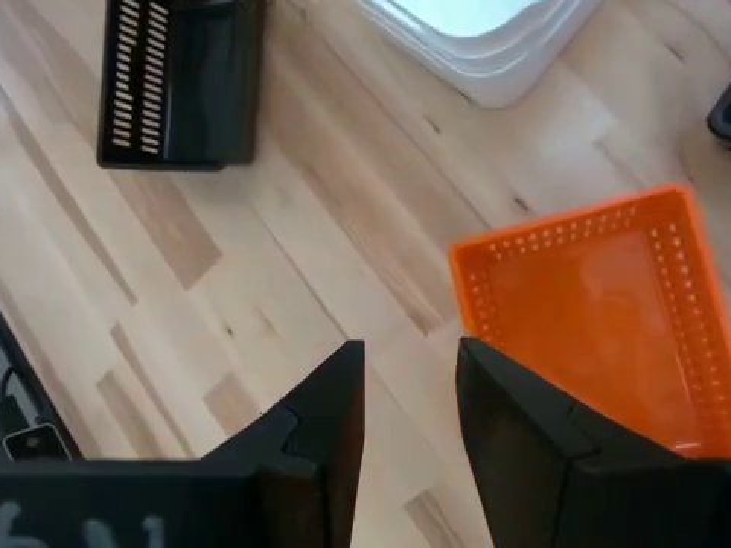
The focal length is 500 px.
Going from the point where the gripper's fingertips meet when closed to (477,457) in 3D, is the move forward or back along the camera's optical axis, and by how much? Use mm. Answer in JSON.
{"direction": "back", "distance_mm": 20}

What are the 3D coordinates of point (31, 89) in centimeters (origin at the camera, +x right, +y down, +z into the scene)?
(-32.2, -17.8, 46.6)

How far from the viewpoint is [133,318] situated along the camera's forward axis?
42.2 centimetres

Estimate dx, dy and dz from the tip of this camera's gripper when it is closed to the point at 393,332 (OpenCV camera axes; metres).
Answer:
(0.010, 0.022, 0.236)

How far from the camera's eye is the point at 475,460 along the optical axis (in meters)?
0.091

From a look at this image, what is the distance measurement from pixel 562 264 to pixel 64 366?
0.435 m

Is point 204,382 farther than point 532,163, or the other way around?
point 204,382

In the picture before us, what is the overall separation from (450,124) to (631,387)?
199 millimetres

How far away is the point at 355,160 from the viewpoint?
35.4cm

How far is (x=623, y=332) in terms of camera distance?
0.290 m

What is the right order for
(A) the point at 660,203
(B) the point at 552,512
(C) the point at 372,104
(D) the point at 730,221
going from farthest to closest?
(C) the point at 372,104 > (D) the point at 730,221 > (A) the point at 660,203 > (B) the point at 552,512

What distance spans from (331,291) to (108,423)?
0.805 feet

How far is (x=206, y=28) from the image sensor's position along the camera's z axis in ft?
1.286

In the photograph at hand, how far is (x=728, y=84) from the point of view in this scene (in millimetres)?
252

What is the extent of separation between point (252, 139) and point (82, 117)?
0.602 ft

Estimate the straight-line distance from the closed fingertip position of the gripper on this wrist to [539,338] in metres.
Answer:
0.219

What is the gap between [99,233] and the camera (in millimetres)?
435

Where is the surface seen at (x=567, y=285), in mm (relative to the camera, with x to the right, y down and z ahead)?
(122, 7, 299)

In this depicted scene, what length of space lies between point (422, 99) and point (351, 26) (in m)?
0.079

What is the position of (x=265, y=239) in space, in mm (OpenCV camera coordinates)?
(-77, -26, 378)

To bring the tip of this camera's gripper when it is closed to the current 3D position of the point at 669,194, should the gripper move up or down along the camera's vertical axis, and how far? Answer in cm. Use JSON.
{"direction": "up", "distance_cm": 5.6}

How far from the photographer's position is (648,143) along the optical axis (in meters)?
0.293

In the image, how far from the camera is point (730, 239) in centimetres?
28.1

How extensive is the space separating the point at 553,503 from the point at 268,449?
0.036 m

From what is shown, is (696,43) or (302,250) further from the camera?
(302,250)

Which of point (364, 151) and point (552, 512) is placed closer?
point (552, 512)

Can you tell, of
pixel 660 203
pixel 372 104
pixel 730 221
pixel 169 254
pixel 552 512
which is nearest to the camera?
pixel 552 512
